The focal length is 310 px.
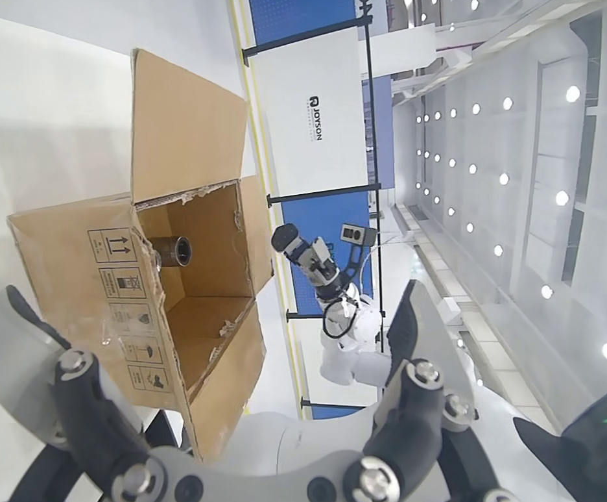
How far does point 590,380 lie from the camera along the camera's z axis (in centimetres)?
446.0

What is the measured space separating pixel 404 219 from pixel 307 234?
15.787 ft

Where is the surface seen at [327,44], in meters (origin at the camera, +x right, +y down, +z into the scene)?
(0.210, -1.800, 2.831)

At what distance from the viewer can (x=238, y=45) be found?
284.9 centimetres

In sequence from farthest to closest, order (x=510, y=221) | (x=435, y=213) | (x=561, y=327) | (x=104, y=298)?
1. (x=435, y=213)
2. (x=510, y=221)
3. (x=561, y=327)
4. (x=104, y=298)

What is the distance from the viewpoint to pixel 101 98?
42.6 cm

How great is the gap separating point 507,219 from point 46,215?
704.0 cm

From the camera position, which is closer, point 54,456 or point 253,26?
point 54,456

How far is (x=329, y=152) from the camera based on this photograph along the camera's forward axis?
3.144m

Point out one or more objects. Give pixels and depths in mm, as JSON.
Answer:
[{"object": "box", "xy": [74, 262], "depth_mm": 279}]

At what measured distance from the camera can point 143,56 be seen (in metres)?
0.226

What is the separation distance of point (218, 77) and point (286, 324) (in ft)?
9.077

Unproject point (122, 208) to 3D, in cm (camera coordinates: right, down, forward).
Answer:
(-16.0, -3.8, 25.8)

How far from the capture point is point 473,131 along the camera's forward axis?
22.581 feet

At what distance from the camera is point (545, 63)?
5.105 meters

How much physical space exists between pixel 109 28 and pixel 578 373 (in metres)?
6.505

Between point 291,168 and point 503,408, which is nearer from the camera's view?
point 503,408

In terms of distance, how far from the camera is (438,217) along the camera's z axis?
7.936 meters
